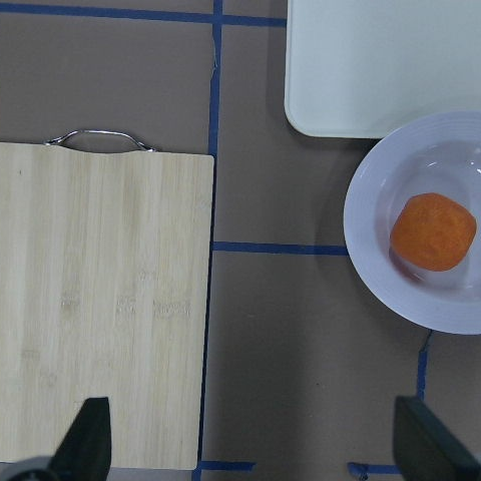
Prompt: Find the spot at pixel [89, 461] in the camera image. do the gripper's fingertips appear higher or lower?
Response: higher

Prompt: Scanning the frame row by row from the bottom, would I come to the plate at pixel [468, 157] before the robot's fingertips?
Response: no

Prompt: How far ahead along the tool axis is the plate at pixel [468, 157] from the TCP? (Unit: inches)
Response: 13.1 in

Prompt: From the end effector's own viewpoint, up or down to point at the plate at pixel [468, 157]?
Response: up

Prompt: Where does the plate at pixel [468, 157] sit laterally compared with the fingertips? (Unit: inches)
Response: right: 9.8 in

